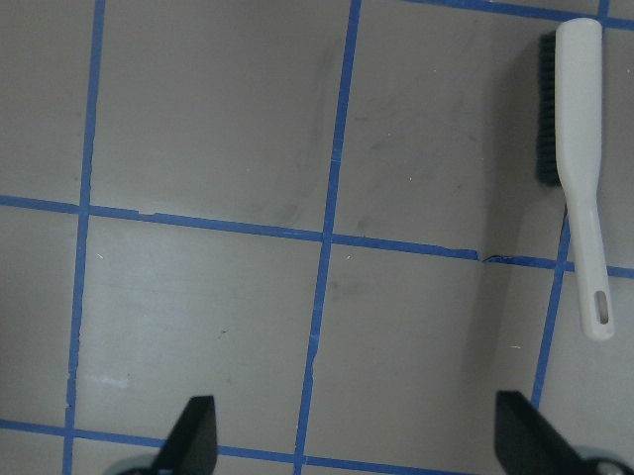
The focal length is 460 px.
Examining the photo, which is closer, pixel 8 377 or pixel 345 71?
pixel 345 71

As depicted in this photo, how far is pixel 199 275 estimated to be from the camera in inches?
18.25

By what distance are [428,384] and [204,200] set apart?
0.975ft

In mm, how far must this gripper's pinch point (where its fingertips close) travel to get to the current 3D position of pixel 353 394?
336

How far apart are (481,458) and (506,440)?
16.02 inches

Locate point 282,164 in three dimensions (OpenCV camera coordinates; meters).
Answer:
(-0.040, -0.069, 0.451)

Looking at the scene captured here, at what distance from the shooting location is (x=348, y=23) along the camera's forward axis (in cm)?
43.6

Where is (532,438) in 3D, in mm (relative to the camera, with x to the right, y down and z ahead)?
(55, 54, 120)

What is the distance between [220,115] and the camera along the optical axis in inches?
17.53

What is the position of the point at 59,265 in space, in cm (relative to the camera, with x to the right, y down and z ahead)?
(-26.6, 3.2, 46.2)

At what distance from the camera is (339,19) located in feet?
1.428

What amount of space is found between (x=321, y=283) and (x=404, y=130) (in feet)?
0.568

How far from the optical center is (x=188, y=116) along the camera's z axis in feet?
1.461

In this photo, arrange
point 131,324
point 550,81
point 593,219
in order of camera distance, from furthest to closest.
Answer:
point 131,324, point 550,81, point 593,219

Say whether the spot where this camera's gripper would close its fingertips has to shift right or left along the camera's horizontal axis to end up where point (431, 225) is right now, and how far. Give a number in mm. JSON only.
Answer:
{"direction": "right", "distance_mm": 97}

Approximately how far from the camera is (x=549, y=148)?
0.447m

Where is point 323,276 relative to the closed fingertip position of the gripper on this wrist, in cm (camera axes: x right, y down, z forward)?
(-1.0, -1.7, 30.4)

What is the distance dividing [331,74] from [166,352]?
0.326 meters

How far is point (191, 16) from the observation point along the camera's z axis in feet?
1.426

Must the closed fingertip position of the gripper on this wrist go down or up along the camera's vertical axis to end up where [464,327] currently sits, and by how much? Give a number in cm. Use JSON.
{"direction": "down", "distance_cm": 3.5}

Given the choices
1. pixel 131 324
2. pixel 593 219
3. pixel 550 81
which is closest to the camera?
pixel 593 219

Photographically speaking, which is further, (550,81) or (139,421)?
(139,421)

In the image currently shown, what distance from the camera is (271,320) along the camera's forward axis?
18.46 inches

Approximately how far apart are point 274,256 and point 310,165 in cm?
9.8

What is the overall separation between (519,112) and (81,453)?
0.572m

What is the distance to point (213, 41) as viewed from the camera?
0.437 meters
